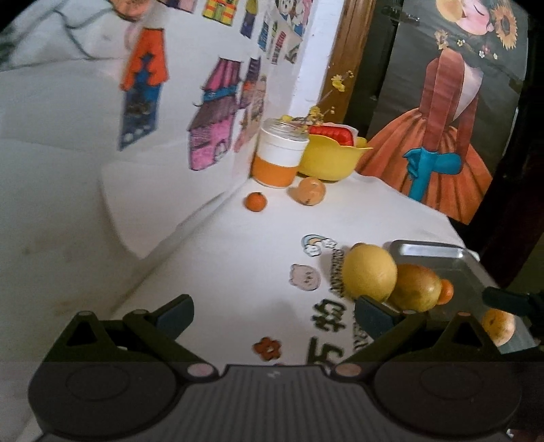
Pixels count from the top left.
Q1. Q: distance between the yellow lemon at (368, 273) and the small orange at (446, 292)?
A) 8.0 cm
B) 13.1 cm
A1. B) 13.1 cm

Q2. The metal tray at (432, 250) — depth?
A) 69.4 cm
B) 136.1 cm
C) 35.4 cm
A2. C) 35.4 cm

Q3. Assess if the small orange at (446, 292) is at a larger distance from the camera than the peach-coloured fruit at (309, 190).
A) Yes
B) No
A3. B) No

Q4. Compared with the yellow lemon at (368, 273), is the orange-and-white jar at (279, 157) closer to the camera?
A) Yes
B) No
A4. B) No

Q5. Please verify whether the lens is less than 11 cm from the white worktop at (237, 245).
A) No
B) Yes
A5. A) No

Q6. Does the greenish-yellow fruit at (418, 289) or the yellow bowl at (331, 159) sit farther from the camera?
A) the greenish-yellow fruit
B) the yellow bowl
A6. B) the yellow bowl

